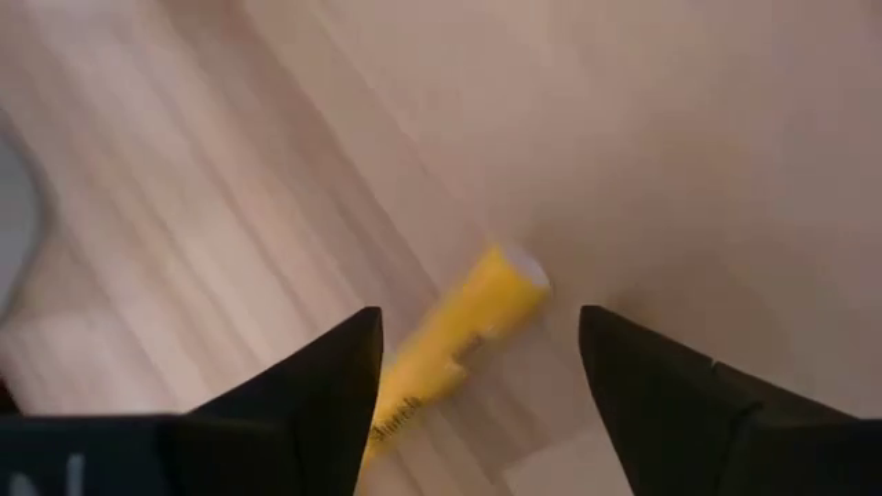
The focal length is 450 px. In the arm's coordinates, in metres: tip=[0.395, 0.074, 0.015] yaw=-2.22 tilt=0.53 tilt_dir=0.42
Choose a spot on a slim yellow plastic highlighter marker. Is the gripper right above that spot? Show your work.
Slim yellow plastic highlighter marker: pixel (455, 335)
Spot straight below the gripper: (495, 323)
Error right in the image ≈ -0.011 m
Error up in the image ≈ -0.004 m
Image right, in the arm's axes = (cos(yaw), sin(yaw)) = (cos(-2.22), sin(-2.22)) = (-0.605, -0.797)
Image up, in the arm's axes = (-sin(yaw), cos(yaw)) = (0.797, -0.605)
Move = error right × image right + error up × image up = -0.011 × (-0.605, -0.797) + (-0.004) × (0.797, -0.605) = (0.003, 0.011) m
Goal = tip + move = (0.395, 0.074) + (0.003, 0.011) = (0.398, 0.085) m
Distance to move = √(0.003² + 0.011²) = 0.011 m
Lined up (within 0.02 m)? 0.011 < 0.02, so yes
